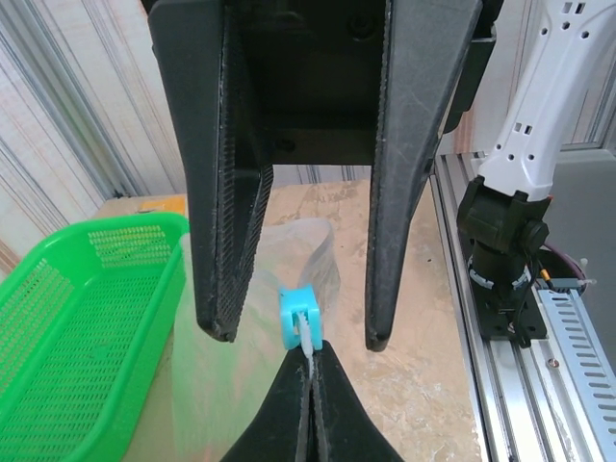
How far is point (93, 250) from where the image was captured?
62.7 cm

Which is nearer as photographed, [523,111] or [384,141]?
[384,141]

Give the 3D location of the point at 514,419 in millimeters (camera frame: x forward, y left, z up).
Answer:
(368, -209, -189)

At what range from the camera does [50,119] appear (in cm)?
75.1

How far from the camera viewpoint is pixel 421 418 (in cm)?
38.6

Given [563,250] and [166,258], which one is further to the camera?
[166,258]

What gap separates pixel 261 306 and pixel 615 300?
44.0 centimetres

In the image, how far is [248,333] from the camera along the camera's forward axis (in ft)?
1.642

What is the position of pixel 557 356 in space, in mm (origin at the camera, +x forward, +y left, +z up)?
(405, -277, -140)

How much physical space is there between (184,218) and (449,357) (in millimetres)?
411

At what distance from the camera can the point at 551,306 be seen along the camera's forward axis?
451 millimetres

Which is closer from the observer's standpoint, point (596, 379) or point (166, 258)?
point (596, 379)

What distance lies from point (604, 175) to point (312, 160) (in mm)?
680

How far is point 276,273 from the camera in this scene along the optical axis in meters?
0.570

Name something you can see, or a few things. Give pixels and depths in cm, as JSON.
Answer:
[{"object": "zipper", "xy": [308, 345], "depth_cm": 8.3}, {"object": "basket", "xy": [77, 318], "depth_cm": 57.9}]

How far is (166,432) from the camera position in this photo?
1.384 feet

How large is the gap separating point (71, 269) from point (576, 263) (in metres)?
0.753

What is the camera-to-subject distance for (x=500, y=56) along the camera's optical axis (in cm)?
61.2
